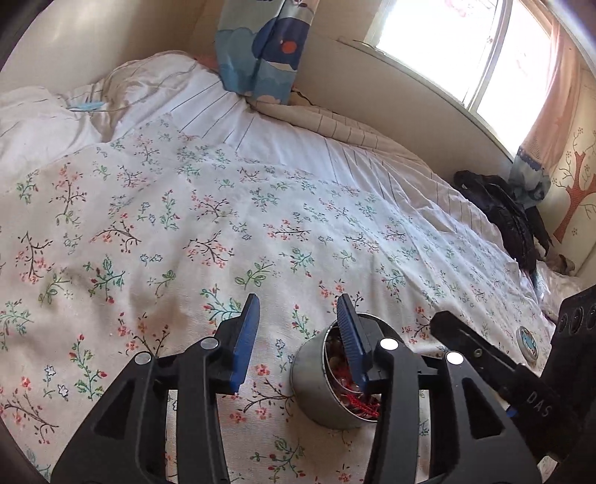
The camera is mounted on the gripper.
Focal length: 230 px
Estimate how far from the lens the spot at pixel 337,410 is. 12.2 cm
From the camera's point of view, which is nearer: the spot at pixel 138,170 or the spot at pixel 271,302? the spot at pixel 271,302
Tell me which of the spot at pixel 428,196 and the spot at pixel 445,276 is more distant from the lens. the spot at pixel 428,196
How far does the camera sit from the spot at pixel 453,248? 46.8 cm
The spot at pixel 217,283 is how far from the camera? 19.5 cm
